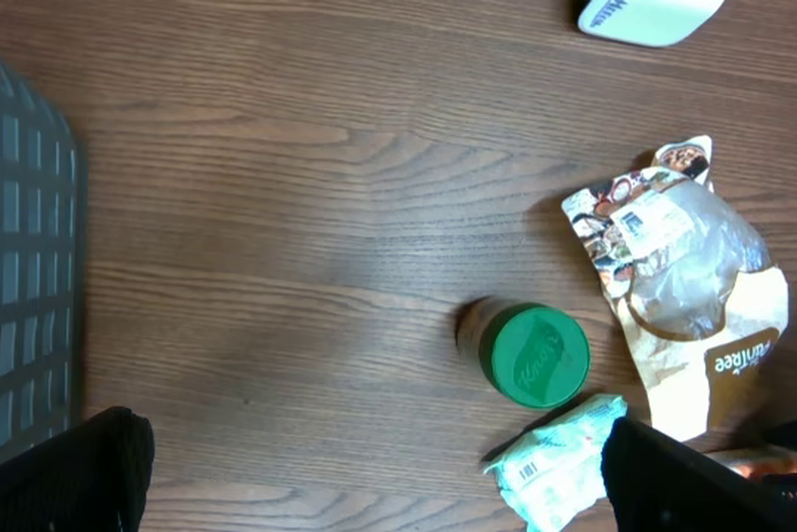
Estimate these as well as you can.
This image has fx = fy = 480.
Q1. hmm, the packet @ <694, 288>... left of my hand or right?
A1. right

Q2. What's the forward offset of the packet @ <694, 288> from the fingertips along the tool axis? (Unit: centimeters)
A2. 24.5

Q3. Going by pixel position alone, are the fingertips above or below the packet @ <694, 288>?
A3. below

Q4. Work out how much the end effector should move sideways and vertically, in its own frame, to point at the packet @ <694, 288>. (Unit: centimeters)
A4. right: 24.2 and down: 10.0

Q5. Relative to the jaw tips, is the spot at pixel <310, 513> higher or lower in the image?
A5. lower

